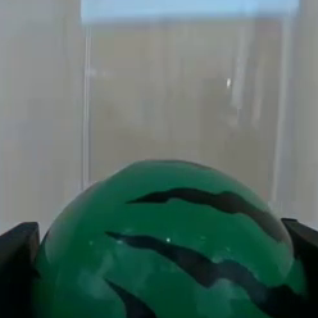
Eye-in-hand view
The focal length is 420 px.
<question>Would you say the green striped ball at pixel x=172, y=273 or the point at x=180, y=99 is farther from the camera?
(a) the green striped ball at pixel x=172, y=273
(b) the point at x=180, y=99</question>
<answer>b</answer>
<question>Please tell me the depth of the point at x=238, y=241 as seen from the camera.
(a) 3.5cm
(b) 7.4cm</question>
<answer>b</answer>
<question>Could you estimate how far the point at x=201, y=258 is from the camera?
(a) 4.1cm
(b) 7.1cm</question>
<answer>b</answer>
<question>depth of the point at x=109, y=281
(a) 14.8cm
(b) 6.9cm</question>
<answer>b</answer>
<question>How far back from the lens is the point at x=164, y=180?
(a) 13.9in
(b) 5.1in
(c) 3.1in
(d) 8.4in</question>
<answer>c</answer>
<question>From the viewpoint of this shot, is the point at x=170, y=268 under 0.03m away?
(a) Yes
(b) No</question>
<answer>b</answer>
